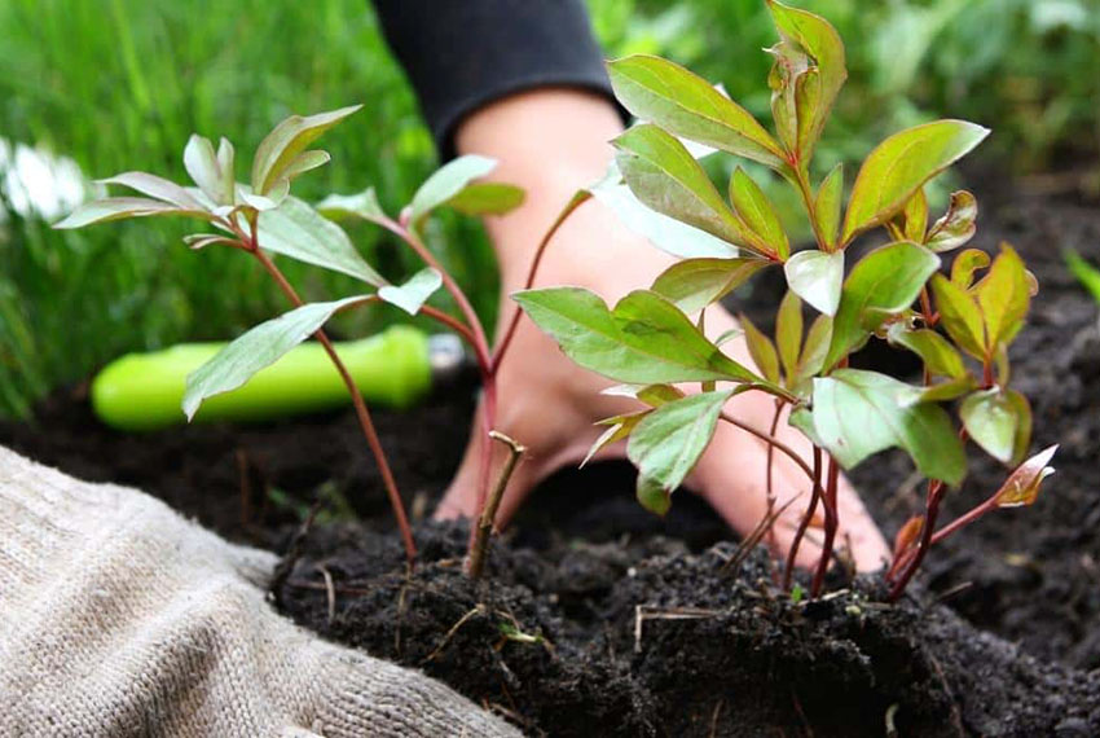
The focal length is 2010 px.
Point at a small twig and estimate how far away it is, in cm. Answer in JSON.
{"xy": [492, 506], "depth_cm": 53.8}
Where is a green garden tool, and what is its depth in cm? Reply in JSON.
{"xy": [276, 385], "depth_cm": 82.6}
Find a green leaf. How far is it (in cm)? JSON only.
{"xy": [629, 337], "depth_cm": 49.4}
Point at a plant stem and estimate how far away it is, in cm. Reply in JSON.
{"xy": [355, 402], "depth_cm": 57.4}
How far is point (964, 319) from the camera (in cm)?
47.0
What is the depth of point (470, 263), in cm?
90.8
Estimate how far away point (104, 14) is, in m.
1.000
